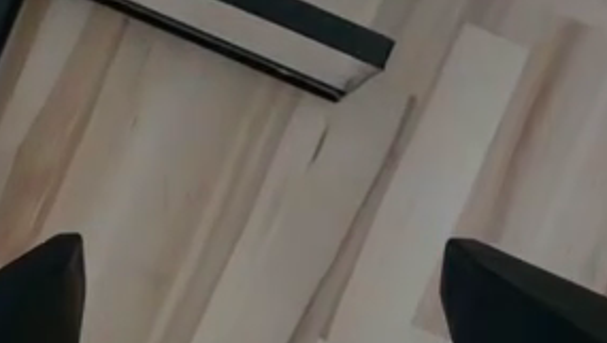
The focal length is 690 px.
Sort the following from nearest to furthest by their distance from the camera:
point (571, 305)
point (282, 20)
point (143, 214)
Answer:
point (571, 305), point (282, 20), point (143, 214)

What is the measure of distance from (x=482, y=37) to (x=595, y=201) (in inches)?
4.55

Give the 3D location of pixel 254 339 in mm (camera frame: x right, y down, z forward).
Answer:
(-31, 101, 416)

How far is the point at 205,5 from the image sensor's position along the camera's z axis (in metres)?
0.365

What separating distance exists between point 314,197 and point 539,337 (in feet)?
1.078

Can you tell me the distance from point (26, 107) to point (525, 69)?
0.981ft

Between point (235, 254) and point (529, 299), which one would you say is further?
point (235, 254)

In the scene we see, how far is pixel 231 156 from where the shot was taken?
0.413m

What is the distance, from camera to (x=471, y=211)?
42.0 cm

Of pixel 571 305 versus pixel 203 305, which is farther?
pixel 203 305

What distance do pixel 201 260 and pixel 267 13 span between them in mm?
215

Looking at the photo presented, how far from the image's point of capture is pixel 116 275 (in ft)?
1.349

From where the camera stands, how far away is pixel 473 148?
1.376ft

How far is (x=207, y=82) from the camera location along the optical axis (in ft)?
1.350

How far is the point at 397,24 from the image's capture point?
0.416 meters

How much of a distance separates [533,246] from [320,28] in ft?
0.802

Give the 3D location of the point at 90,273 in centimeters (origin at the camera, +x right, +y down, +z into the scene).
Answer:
(-13.1, 6.3, 41.0)

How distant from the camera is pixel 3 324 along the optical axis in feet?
0.222

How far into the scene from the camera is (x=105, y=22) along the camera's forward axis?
0.408m

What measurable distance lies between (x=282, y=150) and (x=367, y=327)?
11.6cm

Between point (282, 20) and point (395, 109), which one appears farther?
point (395, 109)

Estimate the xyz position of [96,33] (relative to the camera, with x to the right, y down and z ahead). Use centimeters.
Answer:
(-12.7, -8.5, 40.8)

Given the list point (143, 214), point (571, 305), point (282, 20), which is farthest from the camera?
point (143, 214)
